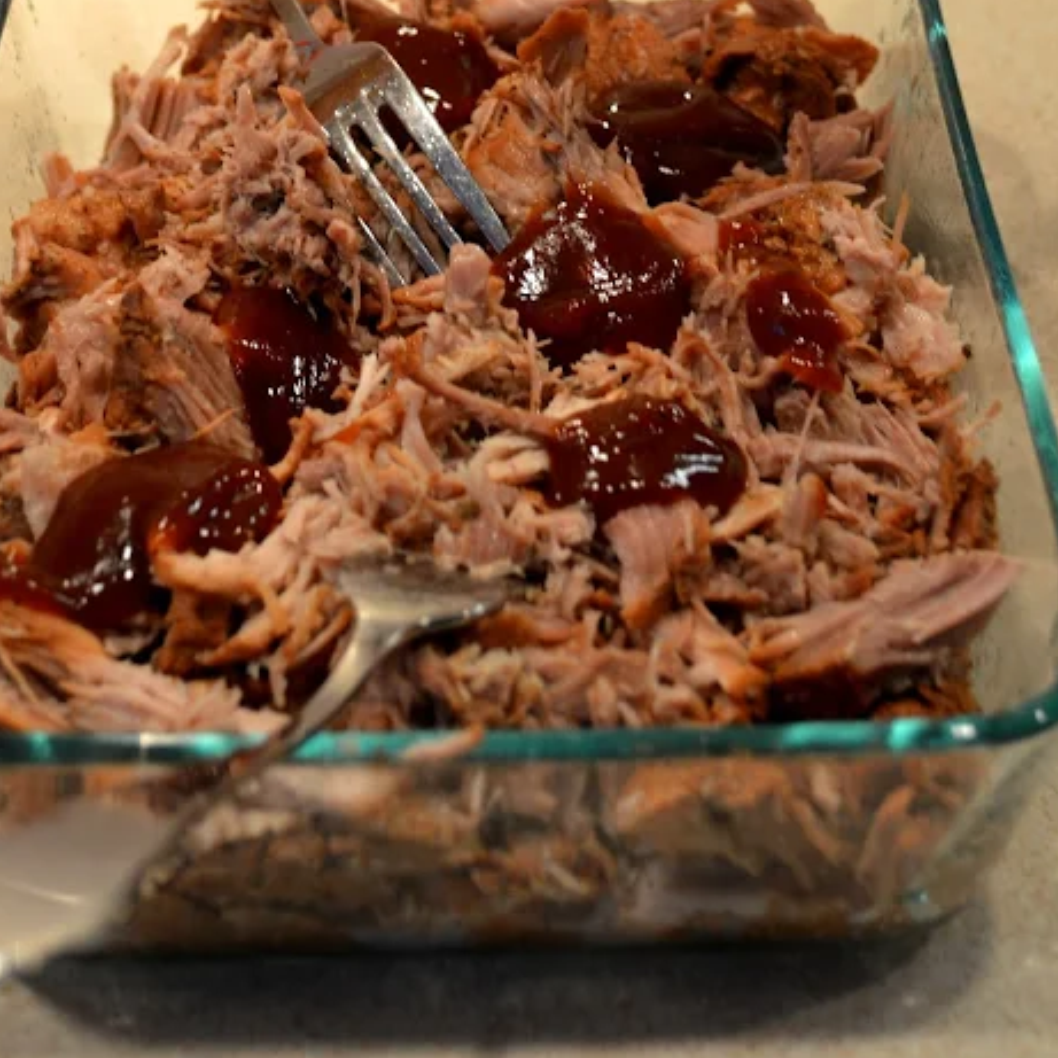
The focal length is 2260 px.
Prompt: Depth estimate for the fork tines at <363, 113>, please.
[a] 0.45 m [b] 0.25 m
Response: a

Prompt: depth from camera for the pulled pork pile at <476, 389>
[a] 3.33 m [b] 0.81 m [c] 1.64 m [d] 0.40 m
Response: d

